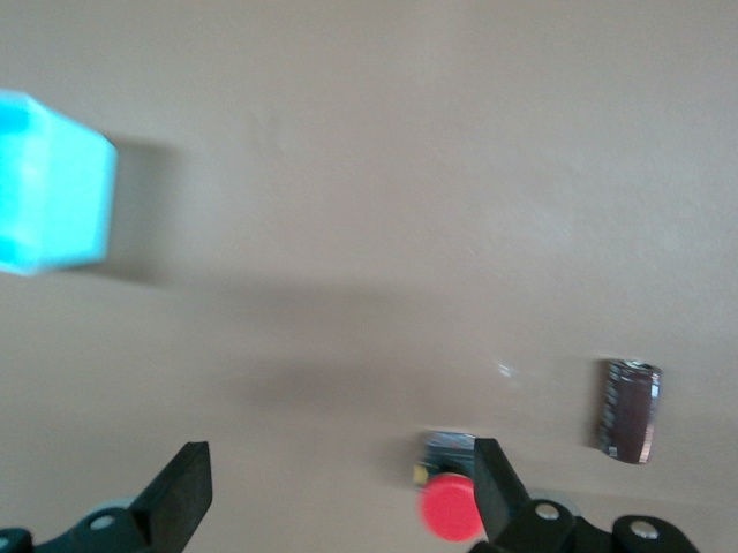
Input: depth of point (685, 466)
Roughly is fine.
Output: Approximately 304mm.
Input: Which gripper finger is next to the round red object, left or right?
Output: Right
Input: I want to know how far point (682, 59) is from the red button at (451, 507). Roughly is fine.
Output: Approximately 315mm.
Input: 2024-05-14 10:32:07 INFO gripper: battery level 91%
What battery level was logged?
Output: The logged battery level was 91%.
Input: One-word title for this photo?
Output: Workspace
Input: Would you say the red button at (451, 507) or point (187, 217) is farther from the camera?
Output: Point (187, 217).
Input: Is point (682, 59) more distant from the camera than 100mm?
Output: Yes.
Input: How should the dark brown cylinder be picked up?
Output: Grip it gently across its narrow sides so that it doesn't roll away.
